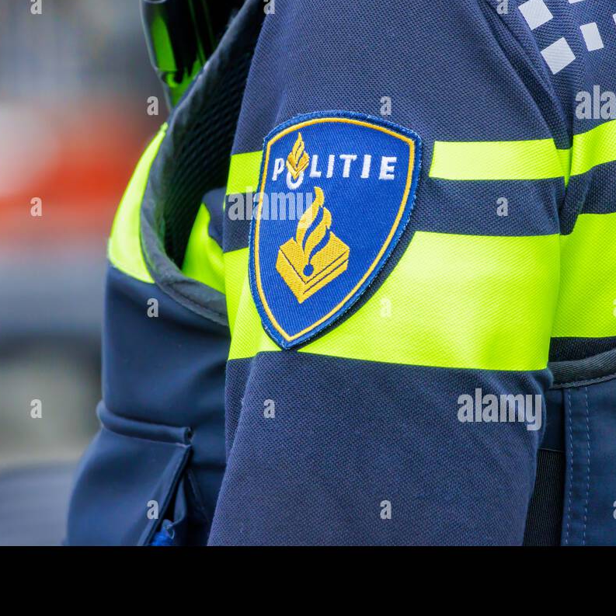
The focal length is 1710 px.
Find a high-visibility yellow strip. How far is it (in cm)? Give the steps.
Pixel: (440, 307)
Edge pixels: (234, 334), (555, 292)
Apparent size = √((555 − 234)² + (334 − 292)²) = 324 px
Actual size ≈ 14.5 cm
Depth = focal length × actual size ÷ apparent size = 1710 × 14.5 ÷ 324 = 76.5 cm
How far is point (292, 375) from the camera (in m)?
0.774
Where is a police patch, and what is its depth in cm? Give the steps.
Pixel: (326, 216)
Edge pixels: (276, 341), (368, 117)
Apparent size = √((368 − 276)² + (341 − 117)²) = 242 px
Actual size ≈ 11.1 cm
Depth = focal length × actual size ÷ apparent size = 1710 × 11.1 ÷ 242 = 78.4 cm
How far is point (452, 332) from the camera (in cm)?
75.7
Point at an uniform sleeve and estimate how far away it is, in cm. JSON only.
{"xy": [438, 294], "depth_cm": 76.3}
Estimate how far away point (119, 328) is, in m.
0.976
